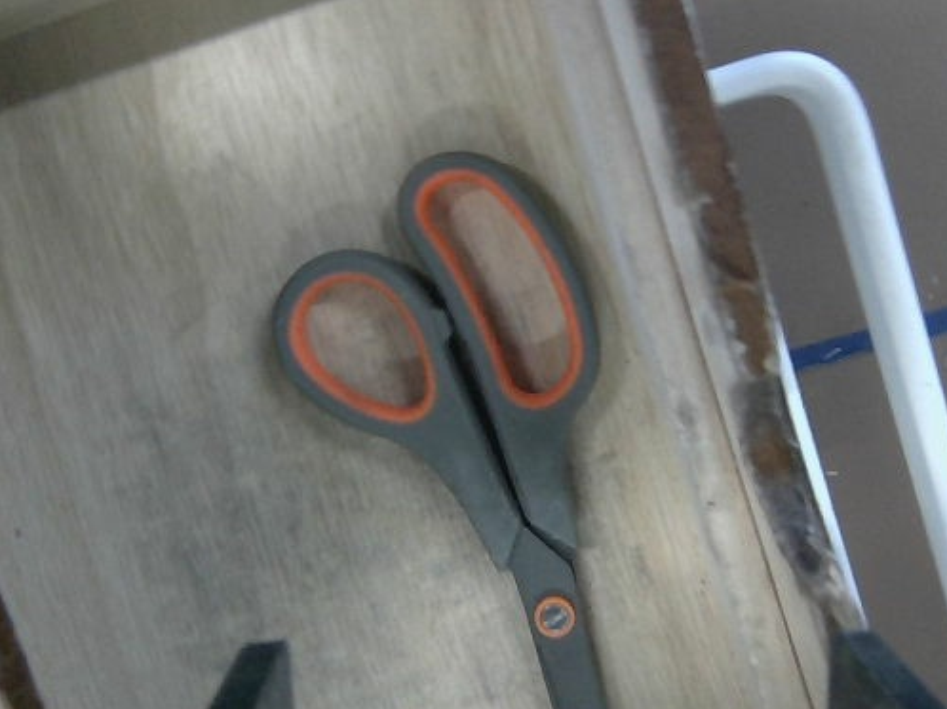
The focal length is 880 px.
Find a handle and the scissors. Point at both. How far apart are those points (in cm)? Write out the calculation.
Handle: at (495, 257), depth ~ 22.9 cm
Scissors: at (482, 417), depth ~ 22.7 cm
Difference in the image plane ~ 4.1 cm
Depth difference = 22.9 - 22.7 = 0.2 cm
Distance = sqrt(difference in the image plane**2 + depth difference**2) = sqrt(4.1**2 + 0.2**2) = 4.1 cm
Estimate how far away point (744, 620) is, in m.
0.195
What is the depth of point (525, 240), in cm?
22.8
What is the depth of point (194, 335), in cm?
23.3
